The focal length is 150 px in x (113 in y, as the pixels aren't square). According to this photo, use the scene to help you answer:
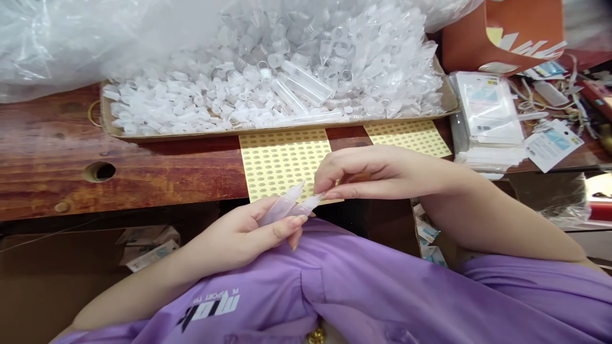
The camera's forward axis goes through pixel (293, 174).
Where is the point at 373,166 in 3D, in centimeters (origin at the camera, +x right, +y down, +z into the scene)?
(6.2, -0.8, 11.8)

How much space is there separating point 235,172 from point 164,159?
8.8 cm

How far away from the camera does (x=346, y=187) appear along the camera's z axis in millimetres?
133

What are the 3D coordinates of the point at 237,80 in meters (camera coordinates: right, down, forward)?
(-0.071, -0.156, 0.191)

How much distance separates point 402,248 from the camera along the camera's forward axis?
436 millimetres

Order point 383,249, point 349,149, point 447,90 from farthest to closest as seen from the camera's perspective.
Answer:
point 447,90
point 383,249
point 349,149

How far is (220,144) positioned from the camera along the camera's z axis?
0.667 feet

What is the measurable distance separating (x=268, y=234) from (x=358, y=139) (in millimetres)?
211

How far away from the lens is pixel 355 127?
23.8 centimetres

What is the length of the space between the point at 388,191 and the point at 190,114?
24.0 centimetres

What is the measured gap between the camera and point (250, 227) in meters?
0.134

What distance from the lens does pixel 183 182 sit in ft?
0.621

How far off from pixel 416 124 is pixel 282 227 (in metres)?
0.300

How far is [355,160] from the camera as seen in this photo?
0.120 metres

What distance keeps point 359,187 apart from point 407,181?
0.114ft

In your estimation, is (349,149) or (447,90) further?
(447,90)

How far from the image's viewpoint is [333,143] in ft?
0.751

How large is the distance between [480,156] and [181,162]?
1.377ft

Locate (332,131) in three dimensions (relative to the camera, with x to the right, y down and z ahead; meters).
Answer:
(0.059, -0.085, 0.231)

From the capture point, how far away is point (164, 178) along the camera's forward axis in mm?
187

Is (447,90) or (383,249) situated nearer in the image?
(383,249)

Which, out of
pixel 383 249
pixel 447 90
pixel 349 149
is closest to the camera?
pixel 349 149

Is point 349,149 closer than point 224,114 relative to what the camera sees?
Yes
